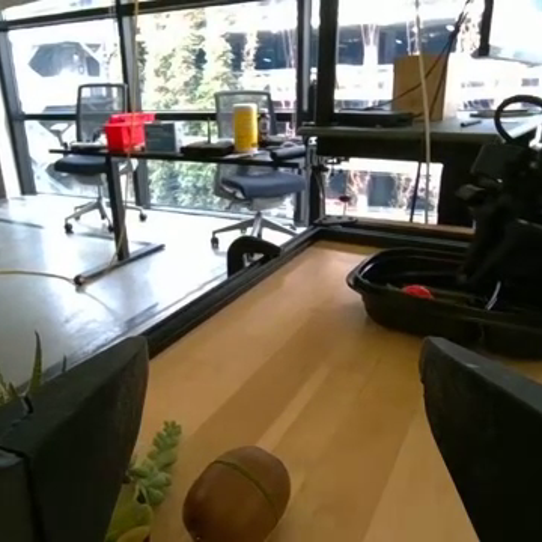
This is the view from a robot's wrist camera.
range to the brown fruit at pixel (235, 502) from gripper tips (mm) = 177
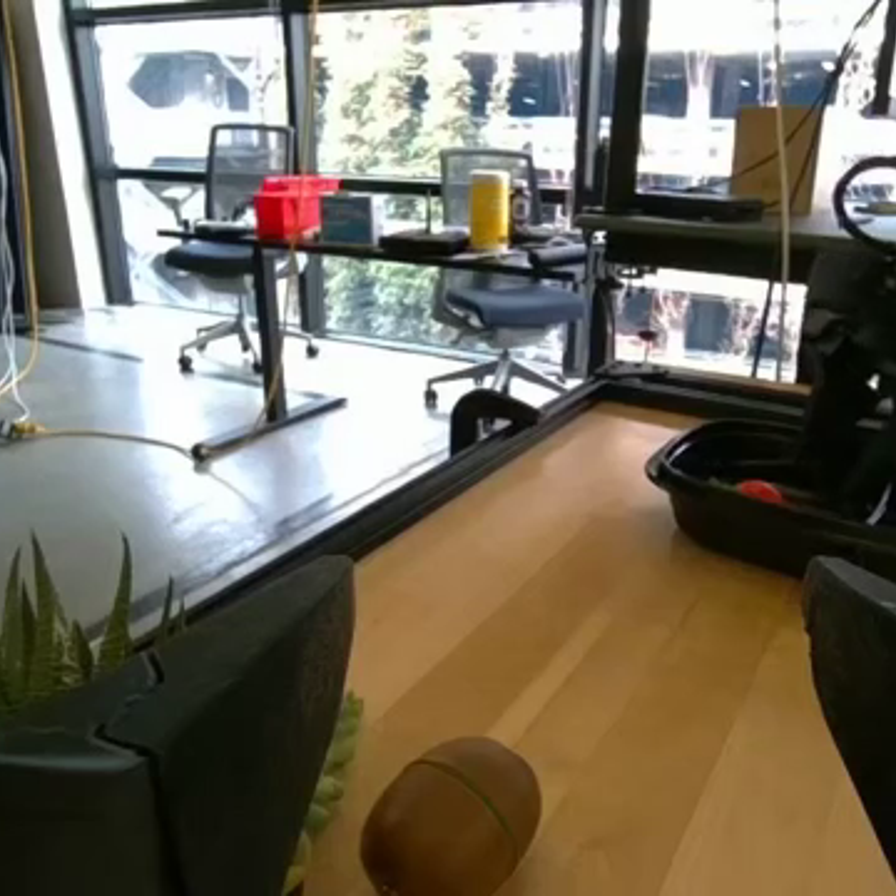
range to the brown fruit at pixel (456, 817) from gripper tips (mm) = 179
